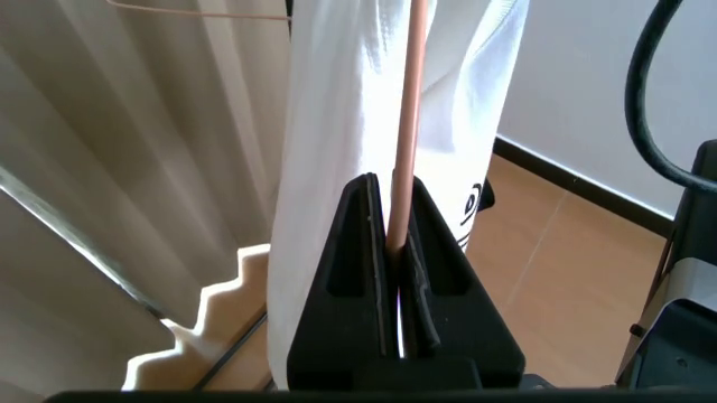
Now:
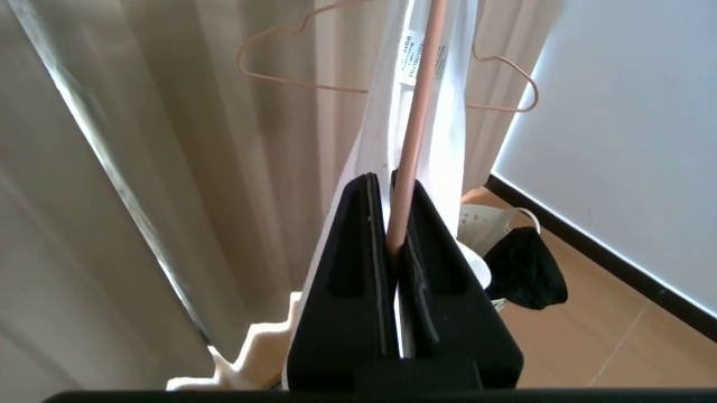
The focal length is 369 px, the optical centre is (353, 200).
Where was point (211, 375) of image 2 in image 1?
[172, 346]
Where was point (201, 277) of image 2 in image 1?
[131, 253]
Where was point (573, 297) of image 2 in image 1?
[498, 200]
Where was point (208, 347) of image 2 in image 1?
[162, 320]
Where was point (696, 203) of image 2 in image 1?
[594, 95]
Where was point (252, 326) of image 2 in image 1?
[203, 290]
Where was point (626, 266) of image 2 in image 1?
[544, 165]
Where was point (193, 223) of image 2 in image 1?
[104, 199]
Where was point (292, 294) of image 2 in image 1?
[240, 251]
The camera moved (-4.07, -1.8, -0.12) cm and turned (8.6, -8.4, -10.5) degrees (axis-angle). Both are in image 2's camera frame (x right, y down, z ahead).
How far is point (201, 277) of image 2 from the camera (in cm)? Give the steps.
In image 1: (131, 253)
Lens distortion: small
With the camera's turn undone = (131, 253) rotated by (-8.6, 8.4, 10.5) degrees = (184, 270)
Parallax in x = 184 - 201 = -17 px
Pixels from centre = 184 - 353 = -169 px
Depth = (focal length * move right - pixels from centre * move ahead) / parallax = (369 * (-4.07) - (-169) * (-0.12)) / (-17) = (-1501.83 - 20.28) / (-17) = -1522.11 / (-17) = 89.5 cm
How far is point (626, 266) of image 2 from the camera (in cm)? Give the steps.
In image 1: (544, 165)
Lens distortion: small
With the camera's turn undone = (544, 165) rotated by (-8.6, 8.4, 10.5) degrees = (618, 264)
Parallax in x = 618 - 626 = -8 px, too small to triangulate
Depth ≈ 142.0 cm
